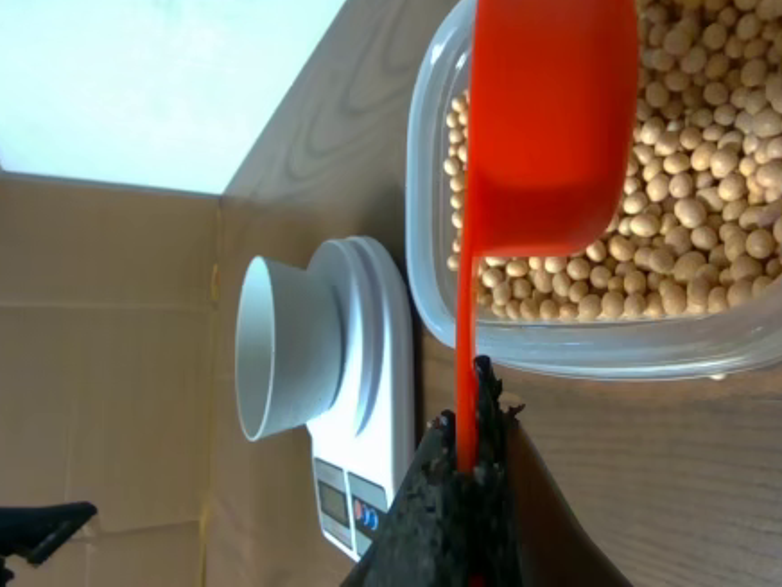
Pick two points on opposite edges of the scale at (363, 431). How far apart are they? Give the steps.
Actual size ≈ 22.5 cm
Edges: (321, 245), (329, 540)
Size in pixels = sqrt((329 - 321)^2 + (540 - 245)^2) = 295 px
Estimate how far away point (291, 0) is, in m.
0.538
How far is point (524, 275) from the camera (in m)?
0.187
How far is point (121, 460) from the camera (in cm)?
100.5
